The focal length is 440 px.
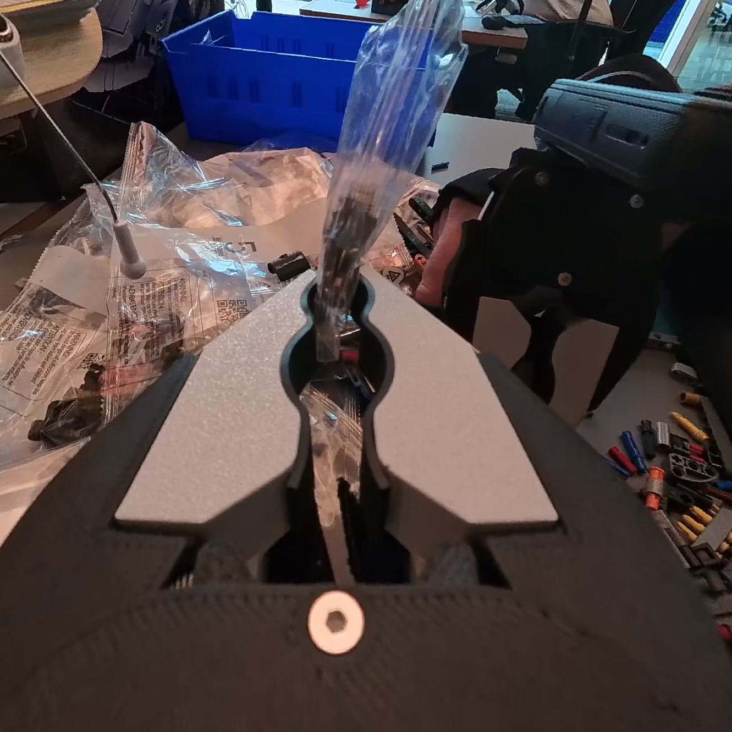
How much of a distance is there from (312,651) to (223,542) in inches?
0.85

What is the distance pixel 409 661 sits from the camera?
0.051 metres

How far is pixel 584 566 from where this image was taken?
0.064 meters

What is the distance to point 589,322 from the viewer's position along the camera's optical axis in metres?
0.198

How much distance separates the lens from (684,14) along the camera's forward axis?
3.117 metres

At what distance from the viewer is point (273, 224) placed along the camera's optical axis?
11.69 inches

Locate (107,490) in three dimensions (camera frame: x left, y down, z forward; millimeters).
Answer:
(40, 18, 68)

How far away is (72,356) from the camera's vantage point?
9.62 inches

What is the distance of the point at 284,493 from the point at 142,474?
0.023m

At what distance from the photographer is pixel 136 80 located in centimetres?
41.3

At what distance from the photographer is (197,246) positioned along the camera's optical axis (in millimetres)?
267

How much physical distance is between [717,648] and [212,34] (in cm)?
66.7

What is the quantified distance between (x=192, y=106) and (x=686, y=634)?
555 mm

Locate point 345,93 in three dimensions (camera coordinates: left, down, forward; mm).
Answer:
(24, -281, 421)
